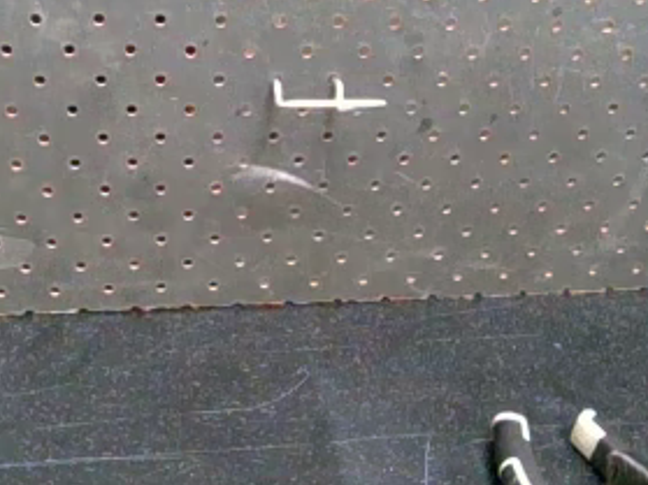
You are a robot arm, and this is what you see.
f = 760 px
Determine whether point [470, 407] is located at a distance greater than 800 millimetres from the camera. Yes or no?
no

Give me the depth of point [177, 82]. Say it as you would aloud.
three hundred twenty-four millimetres

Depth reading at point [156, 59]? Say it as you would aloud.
three hundred seventeen millimetres

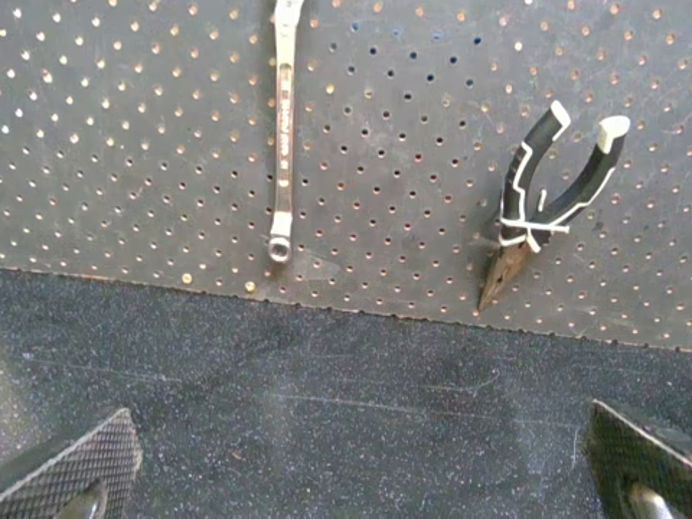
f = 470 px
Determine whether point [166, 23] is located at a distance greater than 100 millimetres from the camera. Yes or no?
yes

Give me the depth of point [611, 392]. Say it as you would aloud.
three hundred twenty-five millimetres

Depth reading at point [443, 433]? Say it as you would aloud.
two hundred eighty-six millimetres

